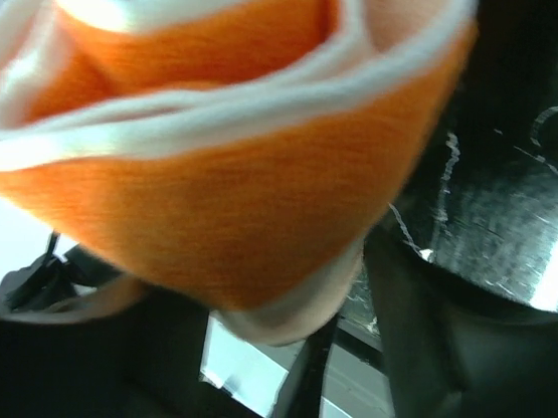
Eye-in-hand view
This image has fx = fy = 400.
does the gripper need to shift right to line up with the towel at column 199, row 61
Reply YES or NO.
=> NO
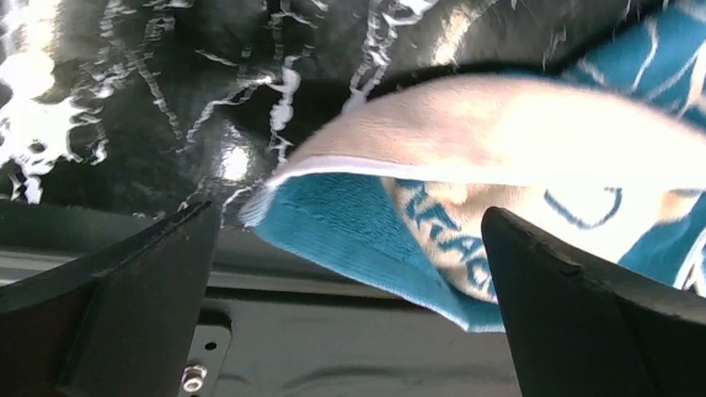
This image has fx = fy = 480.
does the gripper need to shift right to line up with the towel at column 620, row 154
Reply YES or NO.
=> YES
